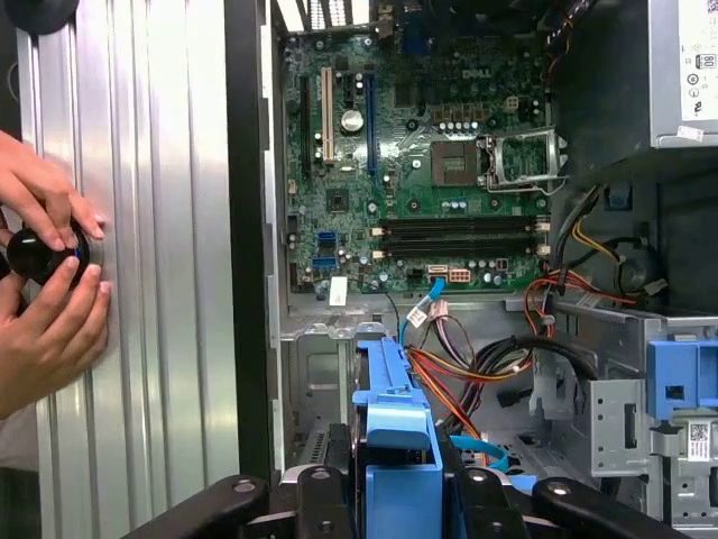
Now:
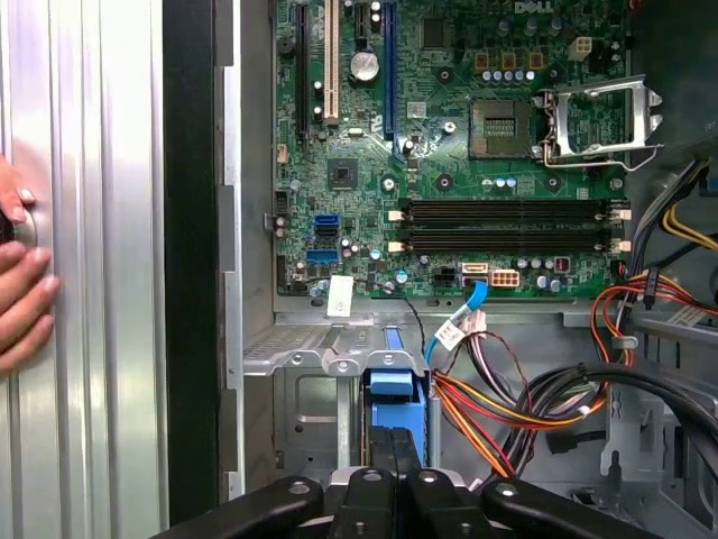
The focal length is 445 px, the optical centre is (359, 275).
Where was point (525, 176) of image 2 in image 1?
[474, 199]
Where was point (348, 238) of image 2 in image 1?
[343, 249]
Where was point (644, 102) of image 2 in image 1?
[555, 145]
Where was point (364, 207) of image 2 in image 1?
[354, 225]
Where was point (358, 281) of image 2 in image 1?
[351, 280]
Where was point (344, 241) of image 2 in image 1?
[340, 251]
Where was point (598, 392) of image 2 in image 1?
[527, 356]
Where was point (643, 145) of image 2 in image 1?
[556, 176]
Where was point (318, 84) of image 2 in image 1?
[317, 135]
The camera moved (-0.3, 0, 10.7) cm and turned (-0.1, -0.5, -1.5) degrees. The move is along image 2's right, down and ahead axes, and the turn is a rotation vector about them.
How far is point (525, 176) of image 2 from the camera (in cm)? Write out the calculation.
In image 1: (474, 199)
Lens distortion: small
Corrected for the turn = (474, 199) rotated by (0.1, 0.5, 1.5) degrees = (480, 201)
Disparity in x = 480 − 525 = -45 px
Pixels from centre = 480 − 359 = 121 px
Depth = (focal length × move right − pixels from centre × move ahead) ÷ disparity = (445 × (-0.3) − 121 × 10.7) ÷ (-45) = (-133.5 − 1294.7) ÷ (-45) = -1428.2 ÷ (-45) = 31.7 cm
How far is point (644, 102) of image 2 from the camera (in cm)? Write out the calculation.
In image 1: (555, 145)
Lens distortion: small
Corrected for the turn = (555, 145) rotated by (0.1, 0.5, 1.5) degrees = (563, 149)
Disparity in x = 563 − 644 = -81 px
Pixels from centre = 563 − 359 = 204 px
Depth = (focal length × move right − pixels from centre × move ahead) ÷ disparity = (445 × (-0.3) − 204 × 10.7) ÷ (-81) = (-133.5 − 2182.8) ÷ (-81) = -2316.3 ÷ (-81) = 28.6 cm
